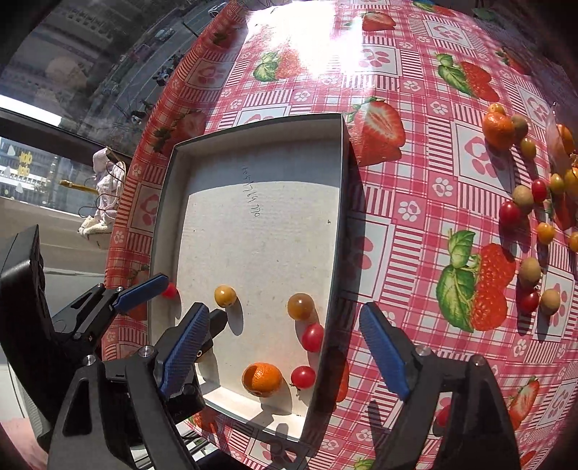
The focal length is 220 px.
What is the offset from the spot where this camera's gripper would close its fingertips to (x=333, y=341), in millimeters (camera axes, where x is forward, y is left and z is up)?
(50, -41, -46)

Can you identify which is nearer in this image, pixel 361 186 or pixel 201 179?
pixel 361 186

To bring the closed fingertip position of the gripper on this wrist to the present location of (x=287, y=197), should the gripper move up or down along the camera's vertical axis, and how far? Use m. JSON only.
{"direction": "up", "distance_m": 0.083}

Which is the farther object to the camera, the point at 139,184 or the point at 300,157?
the point at 139,184

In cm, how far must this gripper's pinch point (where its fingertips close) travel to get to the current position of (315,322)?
6.7

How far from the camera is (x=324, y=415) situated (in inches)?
6.75

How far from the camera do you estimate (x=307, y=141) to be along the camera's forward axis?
20.3cm

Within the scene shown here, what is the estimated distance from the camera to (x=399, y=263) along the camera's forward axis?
0.166 m

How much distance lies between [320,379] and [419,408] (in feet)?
0.490

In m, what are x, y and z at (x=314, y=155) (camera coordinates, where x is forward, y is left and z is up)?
(0.199, -0.028, 0.088)

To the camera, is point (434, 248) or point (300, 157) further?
point (300, 157)

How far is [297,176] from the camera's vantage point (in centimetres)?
20.4

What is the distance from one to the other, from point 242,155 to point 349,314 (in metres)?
0.196

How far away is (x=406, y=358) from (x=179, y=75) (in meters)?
0.412

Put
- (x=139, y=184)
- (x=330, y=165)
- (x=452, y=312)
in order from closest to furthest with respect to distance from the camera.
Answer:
1. (x=452, y=312)
2. (x=330, y=165)
3. (x=139, y=184)

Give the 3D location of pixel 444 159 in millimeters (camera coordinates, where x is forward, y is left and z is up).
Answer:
(155, -147, 81)

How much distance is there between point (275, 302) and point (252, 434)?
0.176 meters

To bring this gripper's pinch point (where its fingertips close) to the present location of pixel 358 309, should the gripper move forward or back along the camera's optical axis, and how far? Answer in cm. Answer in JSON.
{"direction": "forward", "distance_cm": 4.6}

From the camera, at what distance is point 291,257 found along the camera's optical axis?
199 mm

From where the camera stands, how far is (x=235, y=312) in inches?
8.50

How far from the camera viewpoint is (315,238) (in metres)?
0.192

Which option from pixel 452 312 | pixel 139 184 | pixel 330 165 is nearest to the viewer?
pixel 452 312

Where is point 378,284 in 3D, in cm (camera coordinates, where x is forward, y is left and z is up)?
(17.1, -7.7, -3.0)

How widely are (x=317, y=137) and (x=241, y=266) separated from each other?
0.485 ft

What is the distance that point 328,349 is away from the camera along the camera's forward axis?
180 millimetres

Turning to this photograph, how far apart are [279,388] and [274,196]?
0.181 metres

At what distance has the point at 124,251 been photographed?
24.9cm
